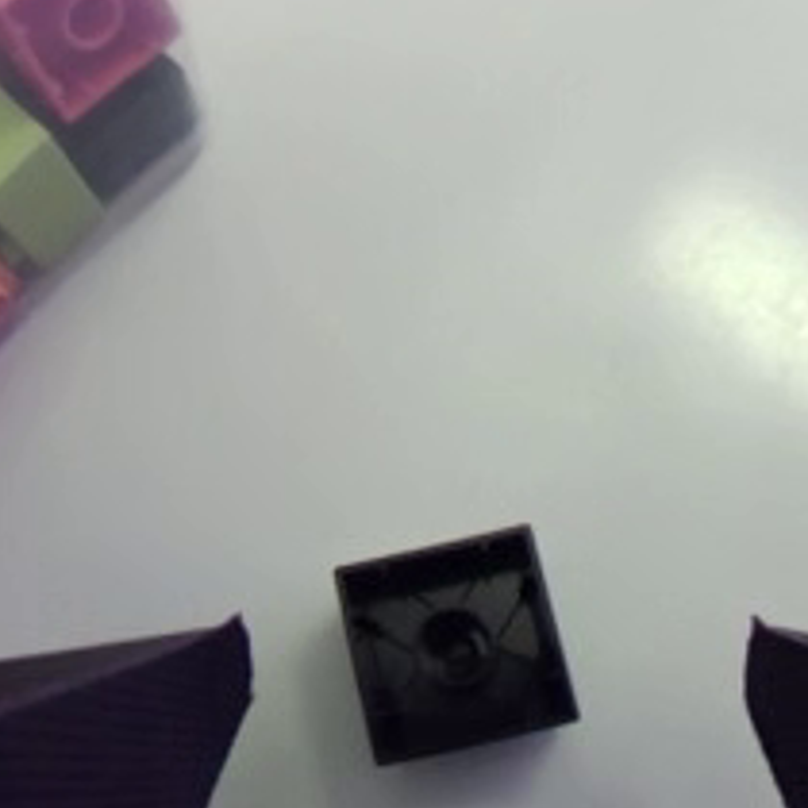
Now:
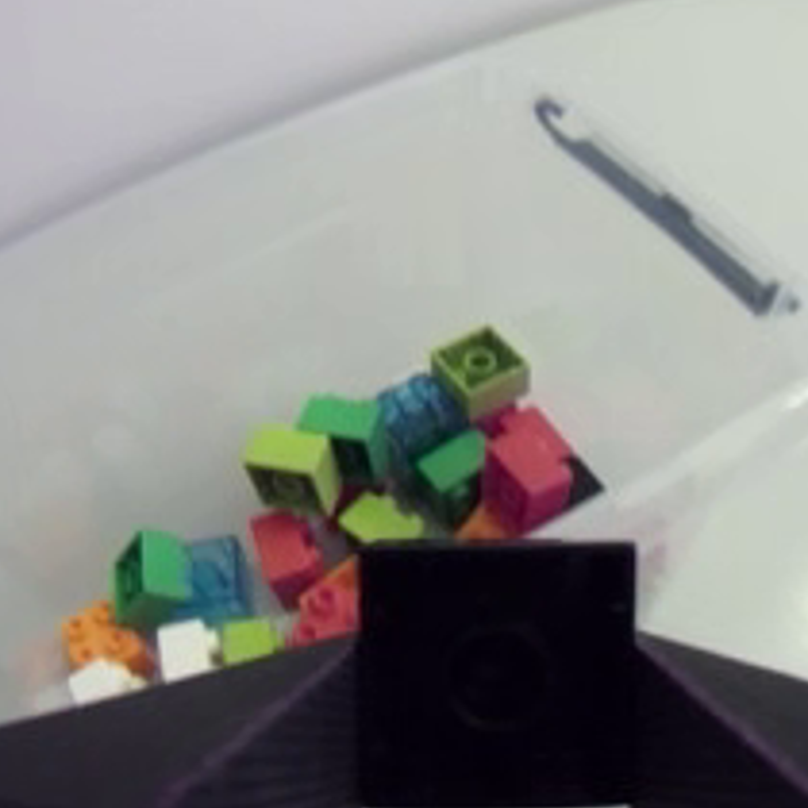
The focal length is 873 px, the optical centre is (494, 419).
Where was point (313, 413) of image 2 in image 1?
out of view
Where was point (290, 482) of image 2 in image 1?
out of view
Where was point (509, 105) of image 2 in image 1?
out of view
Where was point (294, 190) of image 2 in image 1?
out of view
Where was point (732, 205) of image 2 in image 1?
out of view
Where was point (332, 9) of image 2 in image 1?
out of view
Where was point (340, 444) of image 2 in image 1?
out of view
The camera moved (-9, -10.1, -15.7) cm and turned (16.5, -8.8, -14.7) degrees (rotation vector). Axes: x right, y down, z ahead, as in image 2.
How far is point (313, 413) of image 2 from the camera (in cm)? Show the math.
Match in image 1: out of view, so can't triangulate
Depth ~ 34.7 cm
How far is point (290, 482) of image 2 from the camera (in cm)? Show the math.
Match in image 1: out of view, so can't triangulate
Depth ~ 34.1 cm
